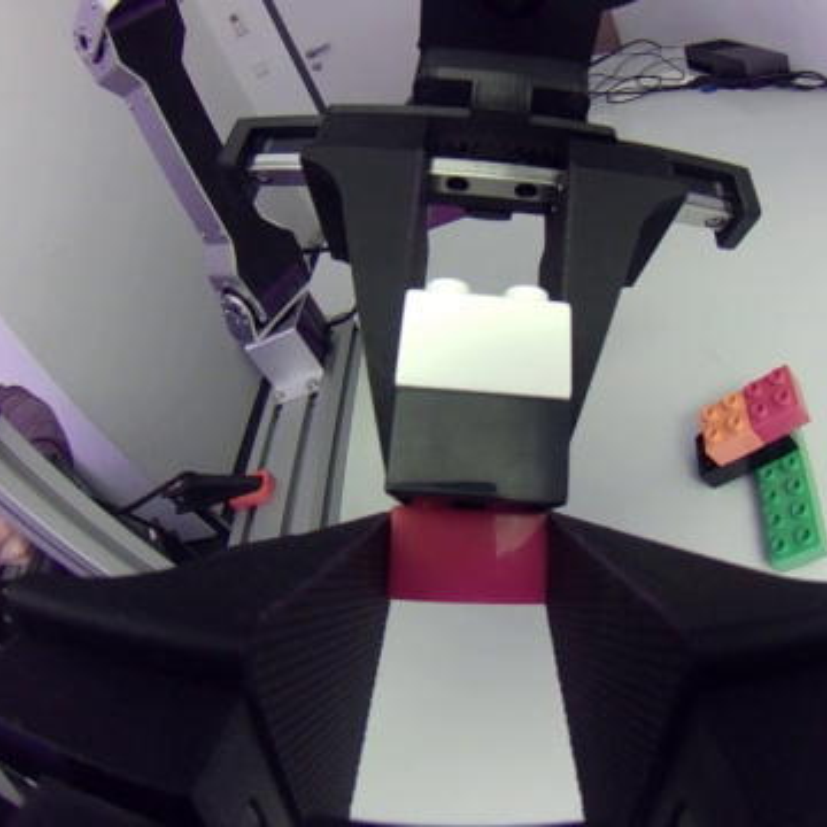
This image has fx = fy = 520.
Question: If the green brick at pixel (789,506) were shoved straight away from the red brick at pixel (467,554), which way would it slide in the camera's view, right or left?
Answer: Right

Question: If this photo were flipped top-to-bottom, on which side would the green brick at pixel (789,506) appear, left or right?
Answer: Right

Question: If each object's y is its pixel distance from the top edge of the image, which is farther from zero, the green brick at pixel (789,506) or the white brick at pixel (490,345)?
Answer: The green brick

